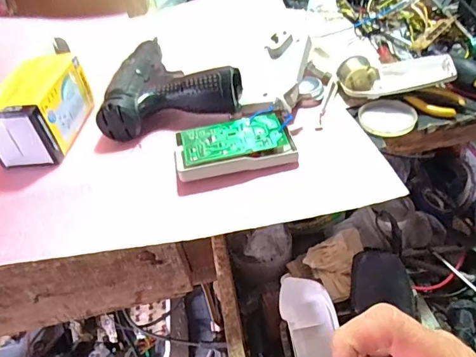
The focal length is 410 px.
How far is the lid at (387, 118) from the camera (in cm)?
42.6
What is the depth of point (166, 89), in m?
0.459
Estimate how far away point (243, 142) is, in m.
0.388
